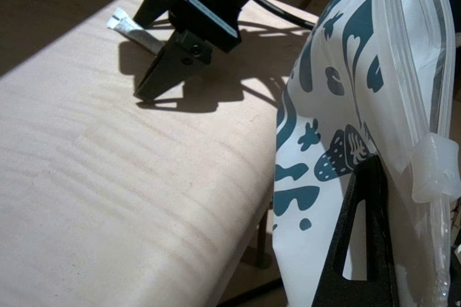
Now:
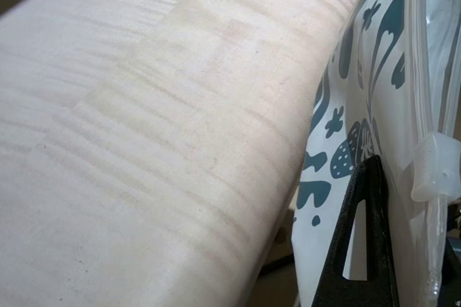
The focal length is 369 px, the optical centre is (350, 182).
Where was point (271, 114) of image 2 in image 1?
[240, 146]
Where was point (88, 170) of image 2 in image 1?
[84, 192]
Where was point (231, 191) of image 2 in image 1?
[202, 210]
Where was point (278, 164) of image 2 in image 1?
[245, 188]
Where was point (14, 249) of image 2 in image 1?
[20, 254]
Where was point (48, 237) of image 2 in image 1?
[48, 245]
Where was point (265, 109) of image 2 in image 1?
[236, 142]
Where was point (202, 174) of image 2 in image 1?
[179, 195]
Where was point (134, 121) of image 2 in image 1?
[124, 152]
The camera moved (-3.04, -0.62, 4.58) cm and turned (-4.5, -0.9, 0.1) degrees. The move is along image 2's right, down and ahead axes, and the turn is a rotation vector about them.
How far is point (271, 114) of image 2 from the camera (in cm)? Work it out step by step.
Same point in image 1: (240, 146)
Lens distortion: small
Corrected for the turn = (240, 146) rotated by (4.5, 0.9, -0.1) degrees = (245, 117)
Parallax in x = 245 - 271 = -26 px
Pixels from centre = 245 - 350 = -105 px
Depth = (focal length * move right - pixels from centre * move ahead) / parallax = (369 * (-3.04) - (-105) * 4.58) / (-26) = (-1121.76 - (-480.9)) / (-26) = -640.86 / (-26) = 24.6 cm
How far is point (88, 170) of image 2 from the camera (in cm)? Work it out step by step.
Same point in image 1: (84, 192)
Lens distortion: small
Corrected for the turn = (84, 192) rotated by (4.5, 0.9, -0.1) degrees = (92, 164)
Parallax in y = 164 - 170 = -6 px, too small to triangulate
Estimated depth ~ 19.9 cm
